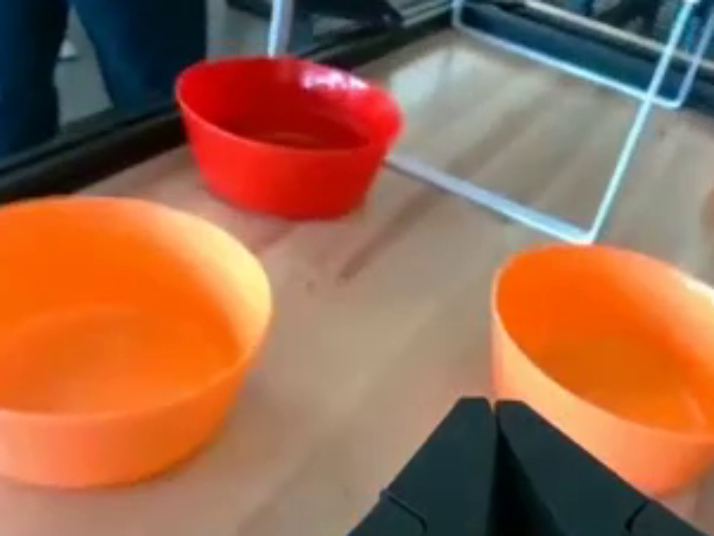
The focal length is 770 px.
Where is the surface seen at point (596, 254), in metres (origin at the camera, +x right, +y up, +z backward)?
(0.111, 0.006, -0.346)

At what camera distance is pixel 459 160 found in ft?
1.697

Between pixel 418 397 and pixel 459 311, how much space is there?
2.69 inches

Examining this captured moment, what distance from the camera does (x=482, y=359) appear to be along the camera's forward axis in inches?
13.65

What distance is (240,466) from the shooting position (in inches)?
10.88

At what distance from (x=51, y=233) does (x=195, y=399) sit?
0.096 metres

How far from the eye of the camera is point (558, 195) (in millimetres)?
498

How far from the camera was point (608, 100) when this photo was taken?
66.2 cm

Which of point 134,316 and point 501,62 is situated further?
point 501,62

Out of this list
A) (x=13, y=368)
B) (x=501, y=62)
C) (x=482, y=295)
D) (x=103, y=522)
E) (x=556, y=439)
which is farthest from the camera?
(x=501, y=62)

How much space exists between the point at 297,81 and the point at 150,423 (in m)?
0.289

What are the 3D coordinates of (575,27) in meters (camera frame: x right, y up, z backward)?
(0.222, 0.243, -0.771)

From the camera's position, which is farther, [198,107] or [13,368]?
[198,107]

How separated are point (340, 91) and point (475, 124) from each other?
0.136 m

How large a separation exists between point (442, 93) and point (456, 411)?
0.535m

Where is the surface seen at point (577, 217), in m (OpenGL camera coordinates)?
(0.140, 0.032, -0.477)

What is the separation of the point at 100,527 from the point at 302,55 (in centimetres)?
40.8

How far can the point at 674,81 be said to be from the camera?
0.700 meters

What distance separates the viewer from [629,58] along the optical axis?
2.352 ft

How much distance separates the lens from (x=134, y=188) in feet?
1.365

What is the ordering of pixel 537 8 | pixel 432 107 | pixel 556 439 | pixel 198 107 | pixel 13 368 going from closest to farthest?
pixel 556 439, pixel 13 368, pixel 198 107, pixel 432 107, pixel 537 8

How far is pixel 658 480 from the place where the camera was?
27.6 cm
